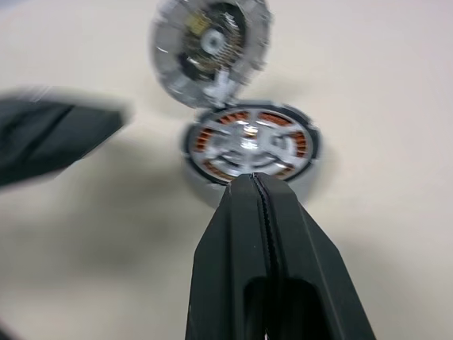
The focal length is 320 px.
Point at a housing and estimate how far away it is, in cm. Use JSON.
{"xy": [251, 148], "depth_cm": 20.7}
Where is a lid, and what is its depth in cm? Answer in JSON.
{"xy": [210, 36], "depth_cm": 20.9}
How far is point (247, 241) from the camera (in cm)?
6.5
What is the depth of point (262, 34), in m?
0.231
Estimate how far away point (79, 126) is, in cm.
12.0
